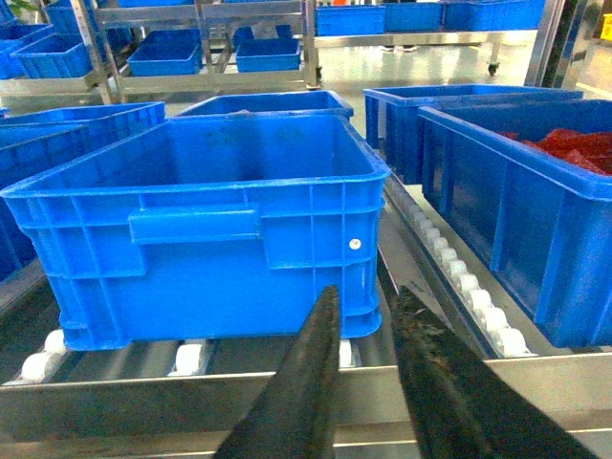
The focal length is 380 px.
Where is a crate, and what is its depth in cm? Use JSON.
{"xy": [192, 249], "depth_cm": 32.0}
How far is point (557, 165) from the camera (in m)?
0.331
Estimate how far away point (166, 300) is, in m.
0.346
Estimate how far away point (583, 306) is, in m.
0.341
